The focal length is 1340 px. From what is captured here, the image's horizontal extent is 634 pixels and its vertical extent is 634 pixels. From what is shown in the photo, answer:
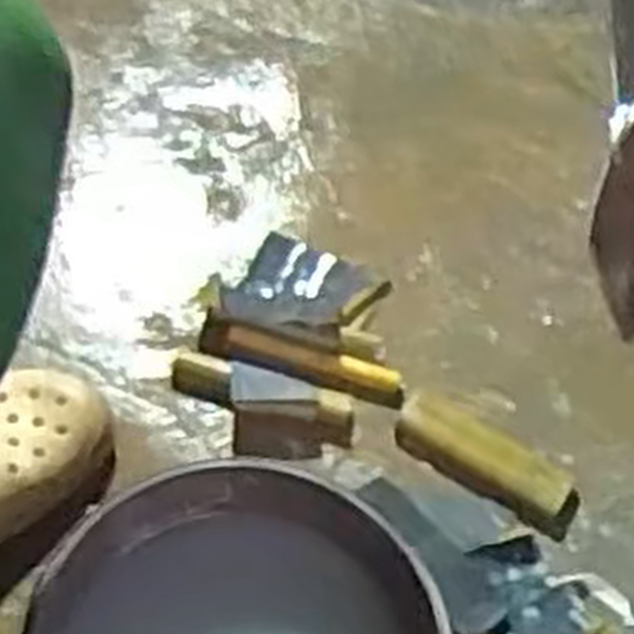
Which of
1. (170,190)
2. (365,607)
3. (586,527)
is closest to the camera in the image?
(365,607)

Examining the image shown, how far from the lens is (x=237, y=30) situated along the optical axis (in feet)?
4.252

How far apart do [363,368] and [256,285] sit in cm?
11.8

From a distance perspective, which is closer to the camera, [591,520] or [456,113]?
[591,520]

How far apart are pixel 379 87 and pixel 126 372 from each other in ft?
1.282

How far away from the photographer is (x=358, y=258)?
46.06 inches

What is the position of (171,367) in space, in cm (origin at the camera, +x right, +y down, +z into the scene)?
(-11.7, 4.0, 107.7)

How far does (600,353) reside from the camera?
1136mm

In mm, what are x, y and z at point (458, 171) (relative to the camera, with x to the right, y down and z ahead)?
(131, -134, 1242)

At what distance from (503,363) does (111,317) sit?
32.7cm

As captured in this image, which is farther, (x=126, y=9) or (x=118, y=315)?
(x=126, y=9)

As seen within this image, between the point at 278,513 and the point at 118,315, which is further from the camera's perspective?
the point at 118,315

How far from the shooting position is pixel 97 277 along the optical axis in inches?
43.80

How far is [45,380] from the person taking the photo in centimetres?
101.7

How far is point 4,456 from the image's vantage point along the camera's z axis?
963mm

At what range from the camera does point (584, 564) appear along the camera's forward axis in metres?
1.035

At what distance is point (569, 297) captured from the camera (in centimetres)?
115.9

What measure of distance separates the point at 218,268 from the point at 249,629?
414 millimetres

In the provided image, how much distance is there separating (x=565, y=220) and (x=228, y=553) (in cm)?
54.6

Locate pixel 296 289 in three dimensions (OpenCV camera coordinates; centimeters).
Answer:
(-1.8, -2.3, 114.2)

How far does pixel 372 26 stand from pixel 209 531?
66.6 centimetres

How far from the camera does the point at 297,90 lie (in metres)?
1.265

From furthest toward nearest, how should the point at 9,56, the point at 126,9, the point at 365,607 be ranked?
the point at 126,9 > the point at 365,607 > the point at 9,56
